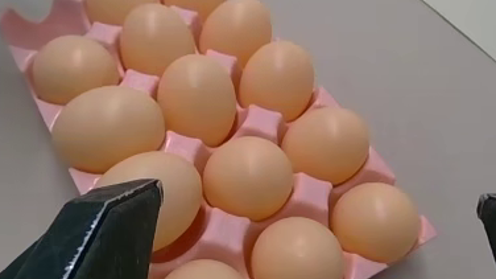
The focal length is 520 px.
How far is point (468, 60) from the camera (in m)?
0.373
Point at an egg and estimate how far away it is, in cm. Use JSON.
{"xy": [111, 124], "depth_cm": 22.4}
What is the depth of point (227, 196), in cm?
22.6
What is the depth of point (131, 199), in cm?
8.4
